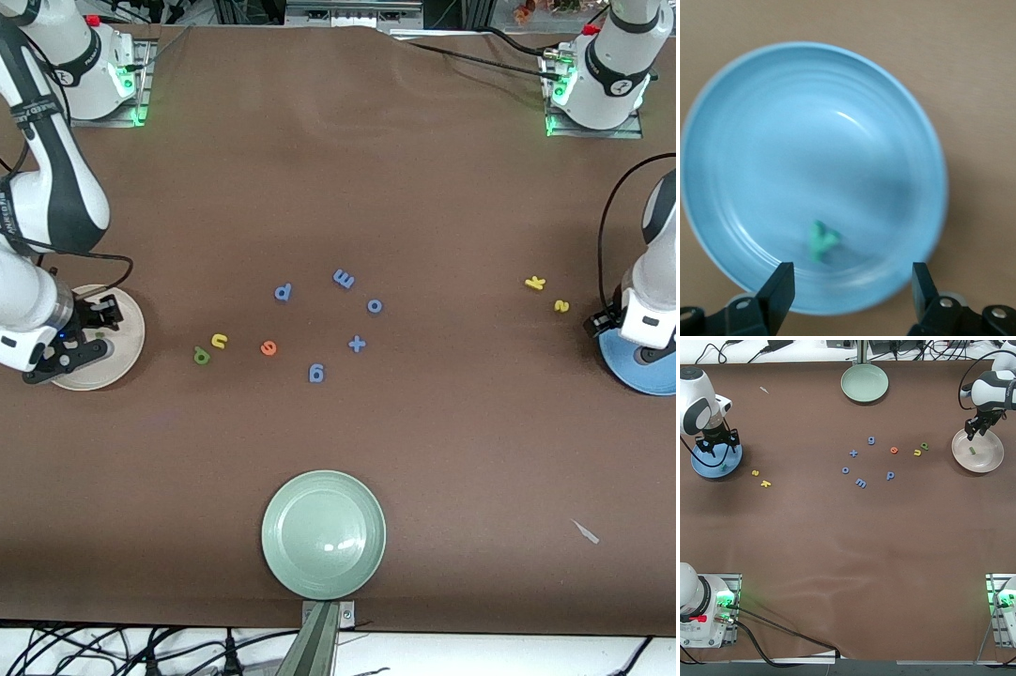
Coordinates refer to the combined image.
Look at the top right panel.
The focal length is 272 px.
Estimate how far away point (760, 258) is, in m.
0.23
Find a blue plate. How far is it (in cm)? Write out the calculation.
Pixel: (784, 126)
Opposite edges: (686, 121), (940, 233)
Size in the image = sqrt((940 - 686)**2 + (233 - 121)**2) = 278 px
Real size ~ 19.8 cm
Distance = focal length * real size / size in the image = 272 * 19.8 / 278 = 19.4 cm
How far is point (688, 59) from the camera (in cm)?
21.8
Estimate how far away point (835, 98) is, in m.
0.20
